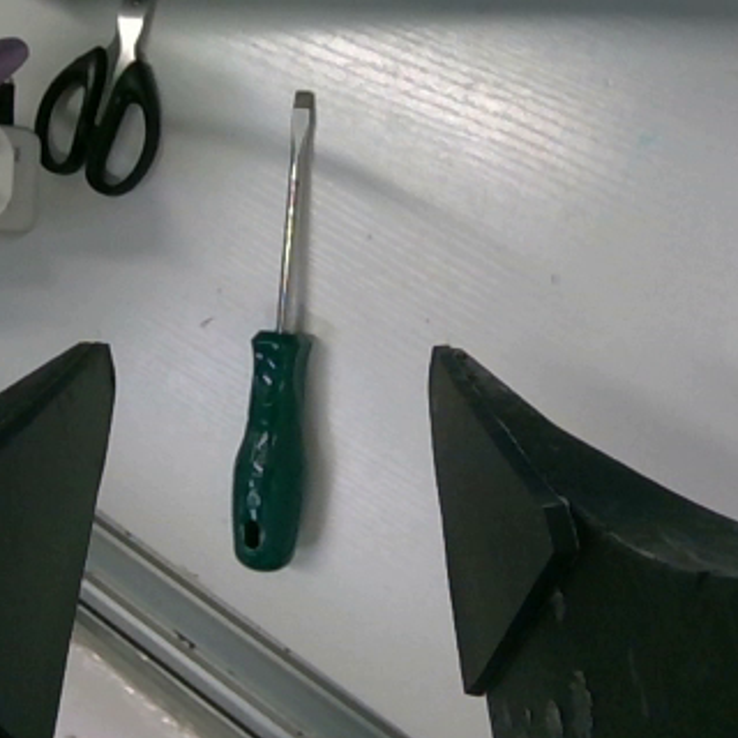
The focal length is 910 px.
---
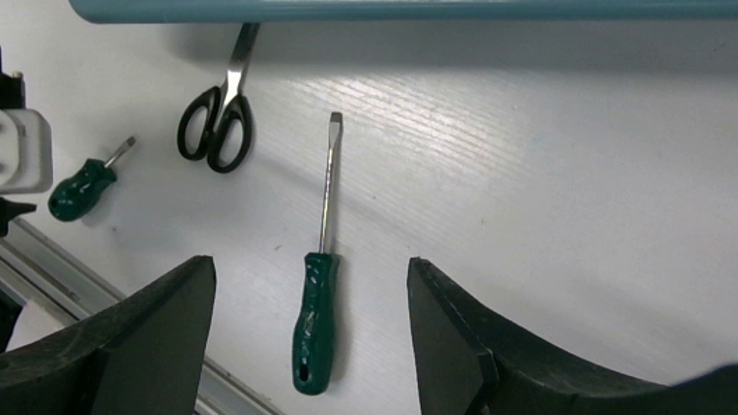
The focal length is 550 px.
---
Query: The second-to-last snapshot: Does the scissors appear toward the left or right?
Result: Left.
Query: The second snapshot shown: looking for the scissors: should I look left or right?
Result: Left.
